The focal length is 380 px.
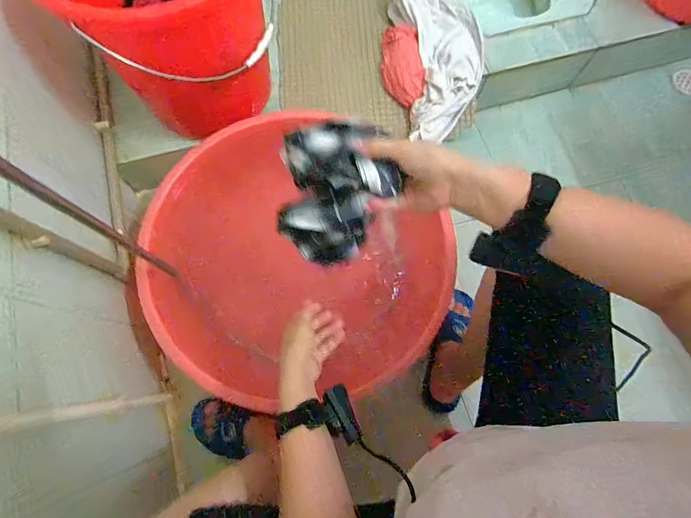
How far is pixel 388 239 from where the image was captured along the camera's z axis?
698 millimetres

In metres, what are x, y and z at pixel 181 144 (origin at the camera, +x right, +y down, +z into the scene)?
(-0.403, -0.281, 0.937)

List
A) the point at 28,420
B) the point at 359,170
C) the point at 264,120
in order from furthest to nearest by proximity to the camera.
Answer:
1. the point at 264,120
2. the point at 28,420
3. the point at 359,170

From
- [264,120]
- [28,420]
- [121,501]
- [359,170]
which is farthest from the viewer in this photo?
[264,120]

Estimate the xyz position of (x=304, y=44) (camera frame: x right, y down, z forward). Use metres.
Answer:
(-0.100, -0.520, 0.923)

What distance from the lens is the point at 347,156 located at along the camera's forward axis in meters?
0.378

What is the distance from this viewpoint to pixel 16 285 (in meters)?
0.487

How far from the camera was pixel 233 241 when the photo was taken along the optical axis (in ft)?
2.366

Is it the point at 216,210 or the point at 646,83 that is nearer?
the point at 216,210

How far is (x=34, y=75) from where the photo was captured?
0.638 metres

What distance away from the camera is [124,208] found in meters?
0.795

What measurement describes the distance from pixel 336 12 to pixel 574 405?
0.983 meters

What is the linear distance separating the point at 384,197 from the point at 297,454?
29.6 cm

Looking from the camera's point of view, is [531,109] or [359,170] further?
[531,109]

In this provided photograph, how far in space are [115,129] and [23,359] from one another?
0.590 metres

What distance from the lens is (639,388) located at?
0.553 m

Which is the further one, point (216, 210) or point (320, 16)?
point (320, 16)

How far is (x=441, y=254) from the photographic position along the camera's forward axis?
685 millimetres

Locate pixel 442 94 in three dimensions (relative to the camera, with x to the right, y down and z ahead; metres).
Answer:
(0.207, -0.353, 0.818)

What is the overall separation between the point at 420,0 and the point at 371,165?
71.4 cm

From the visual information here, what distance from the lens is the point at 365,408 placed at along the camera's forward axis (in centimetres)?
63.9

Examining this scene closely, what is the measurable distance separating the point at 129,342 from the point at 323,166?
0.555 m

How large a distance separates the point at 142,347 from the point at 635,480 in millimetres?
780
